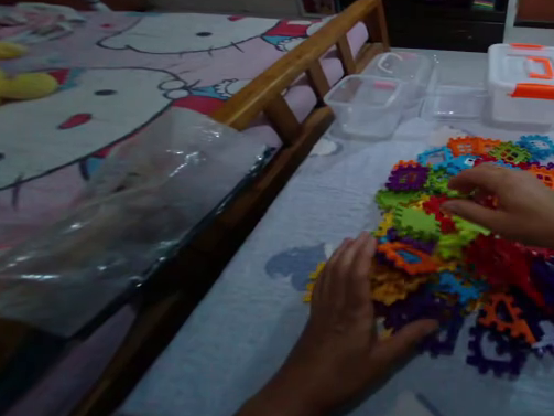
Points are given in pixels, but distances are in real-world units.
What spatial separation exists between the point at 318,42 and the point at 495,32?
1345mm

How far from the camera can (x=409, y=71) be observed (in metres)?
0.540

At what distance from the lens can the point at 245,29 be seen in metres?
1.080

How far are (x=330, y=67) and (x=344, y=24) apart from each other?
5.27 inches

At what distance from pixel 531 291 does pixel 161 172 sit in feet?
1.387

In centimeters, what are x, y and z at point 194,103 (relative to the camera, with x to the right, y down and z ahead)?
(-17.7, -29.6, 87.3)

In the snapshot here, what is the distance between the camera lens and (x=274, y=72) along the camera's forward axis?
0.609 m

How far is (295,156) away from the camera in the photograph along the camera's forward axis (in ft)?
2.386

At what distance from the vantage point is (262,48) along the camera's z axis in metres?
0.993

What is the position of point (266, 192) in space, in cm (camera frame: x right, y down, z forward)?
(-1.9, -3.2, 67.7)

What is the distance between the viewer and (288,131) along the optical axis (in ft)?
2.352

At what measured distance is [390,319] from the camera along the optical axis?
36.6cm

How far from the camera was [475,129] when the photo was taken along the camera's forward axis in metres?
0.490

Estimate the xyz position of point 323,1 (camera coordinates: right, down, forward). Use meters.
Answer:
(0.149, -1.820, 2.193)

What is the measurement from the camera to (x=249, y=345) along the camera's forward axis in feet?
1.419

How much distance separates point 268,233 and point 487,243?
0.875ft
